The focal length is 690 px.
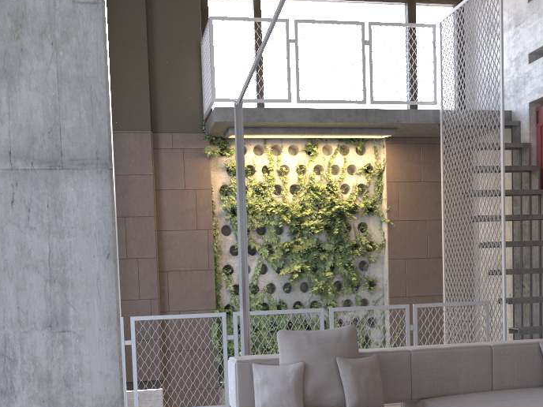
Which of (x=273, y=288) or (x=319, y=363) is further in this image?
(x=273, y=288)

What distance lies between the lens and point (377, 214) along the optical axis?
937 centimetres

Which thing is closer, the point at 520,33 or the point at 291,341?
the point at 291,341

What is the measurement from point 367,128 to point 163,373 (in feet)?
12.8

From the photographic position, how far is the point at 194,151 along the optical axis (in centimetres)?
880

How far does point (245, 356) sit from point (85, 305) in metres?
3.32

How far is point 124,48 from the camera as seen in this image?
8.64m

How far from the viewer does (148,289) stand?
8366 millimetres

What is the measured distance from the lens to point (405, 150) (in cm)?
935

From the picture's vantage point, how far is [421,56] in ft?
32.0

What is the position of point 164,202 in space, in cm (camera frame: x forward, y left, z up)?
(865, 132, 1)

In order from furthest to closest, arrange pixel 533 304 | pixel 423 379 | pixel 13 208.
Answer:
pixel 533 304 > pixel 423 379 > pixel 13 208

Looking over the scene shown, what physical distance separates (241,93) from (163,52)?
11.9 ft

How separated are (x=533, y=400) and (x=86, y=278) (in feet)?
12.4

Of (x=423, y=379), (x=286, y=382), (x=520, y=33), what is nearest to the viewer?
(x=286, y=382)

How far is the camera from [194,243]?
8675 mm

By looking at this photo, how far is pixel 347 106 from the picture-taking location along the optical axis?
9461mm

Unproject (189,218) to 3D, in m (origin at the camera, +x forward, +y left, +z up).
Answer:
(8.70, 1.02, -0.18)

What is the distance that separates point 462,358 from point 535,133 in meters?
4.44

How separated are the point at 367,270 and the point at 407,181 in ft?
4.21

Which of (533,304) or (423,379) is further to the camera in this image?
(533,304)

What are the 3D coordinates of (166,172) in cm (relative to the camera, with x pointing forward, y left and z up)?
(869, 130, 37)

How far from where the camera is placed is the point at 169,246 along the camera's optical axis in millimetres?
8602
